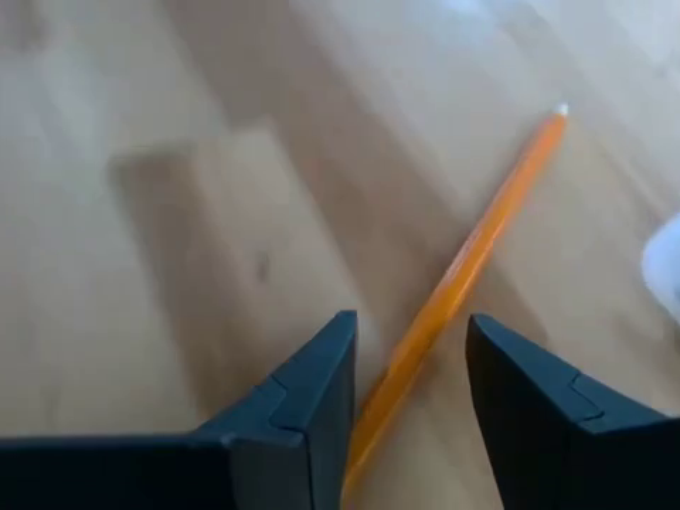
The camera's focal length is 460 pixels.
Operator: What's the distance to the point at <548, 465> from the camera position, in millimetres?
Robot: 63
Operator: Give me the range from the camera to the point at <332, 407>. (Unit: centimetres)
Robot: 7.3
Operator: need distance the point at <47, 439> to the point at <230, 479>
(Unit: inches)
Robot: 0.6
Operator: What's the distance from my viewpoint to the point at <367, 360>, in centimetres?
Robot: 11.0
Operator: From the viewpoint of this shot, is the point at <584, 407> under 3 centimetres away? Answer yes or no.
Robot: no
